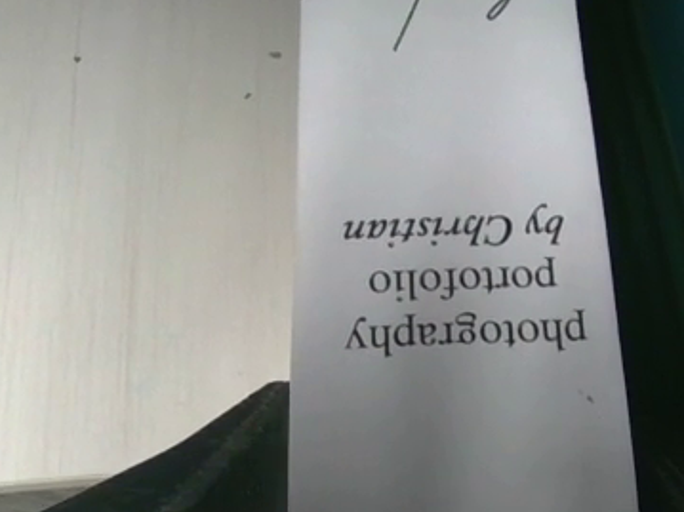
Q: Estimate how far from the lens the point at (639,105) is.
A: 0.122 m
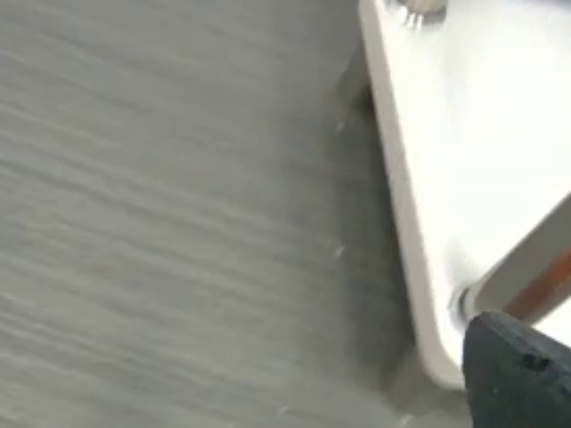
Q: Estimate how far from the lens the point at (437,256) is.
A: 0.334 m
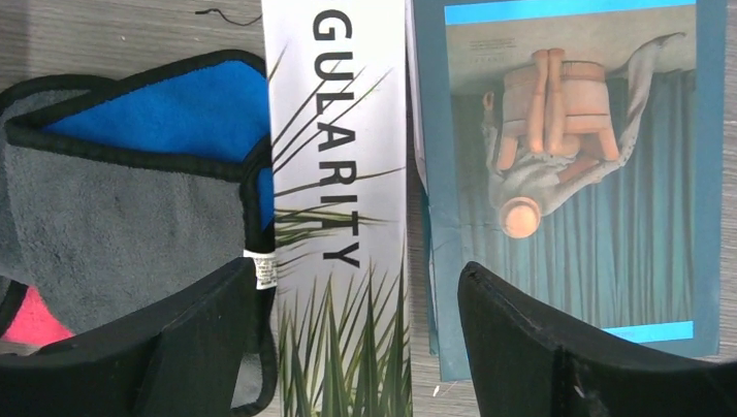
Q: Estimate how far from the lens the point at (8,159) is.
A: 0.218 m
